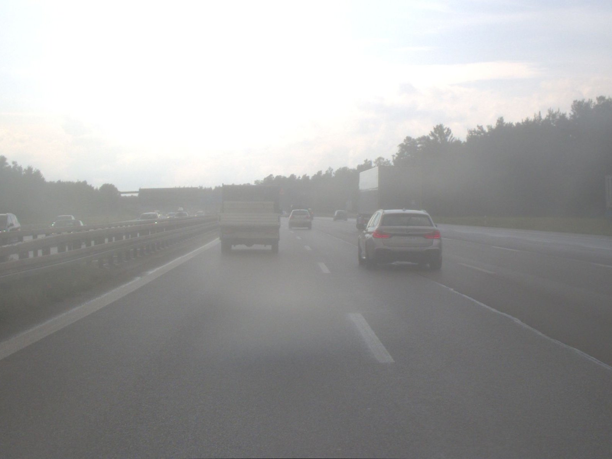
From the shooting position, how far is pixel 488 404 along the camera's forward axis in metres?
10.00

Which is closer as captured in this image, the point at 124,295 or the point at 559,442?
the point at 559,442

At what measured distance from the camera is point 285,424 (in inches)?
360

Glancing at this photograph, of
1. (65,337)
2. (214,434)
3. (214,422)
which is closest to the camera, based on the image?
(214,434)

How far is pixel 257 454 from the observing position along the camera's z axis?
8.12m

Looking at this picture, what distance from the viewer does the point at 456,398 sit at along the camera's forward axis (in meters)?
10.2

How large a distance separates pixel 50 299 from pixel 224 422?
11.5m

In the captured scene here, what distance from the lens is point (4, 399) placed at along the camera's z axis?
1003 cm

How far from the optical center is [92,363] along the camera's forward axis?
12.4 metres

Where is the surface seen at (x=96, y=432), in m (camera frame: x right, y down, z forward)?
(-1.37, 1.32, 8.56)

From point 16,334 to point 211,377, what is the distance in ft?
14.5

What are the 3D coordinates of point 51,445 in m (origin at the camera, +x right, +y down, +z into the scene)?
(-1.60, 1.35, 8.23)

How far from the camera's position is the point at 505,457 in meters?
7.92

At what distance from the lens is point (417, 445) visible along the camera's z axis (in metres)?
8.22

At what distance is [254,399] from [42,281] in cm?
1290

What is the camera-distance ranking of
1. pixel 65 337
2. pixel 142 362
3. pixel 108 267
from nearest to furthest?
pixel 142 362 → pixel 65 337 → pixel 108 267

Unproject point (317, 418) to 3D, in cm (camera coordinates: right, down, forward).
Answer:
(8, 134, 937)

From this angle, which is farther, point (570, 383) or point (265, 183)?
point (265, 183)

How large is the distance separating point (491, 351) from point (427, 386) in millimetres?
2727

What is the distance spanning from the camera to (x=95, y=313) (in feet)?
60.7

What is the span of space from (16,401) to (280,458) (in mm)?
3185

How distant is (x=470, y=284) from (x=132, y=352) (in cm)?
1724

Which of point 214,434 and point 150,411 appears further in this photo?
point 150,411
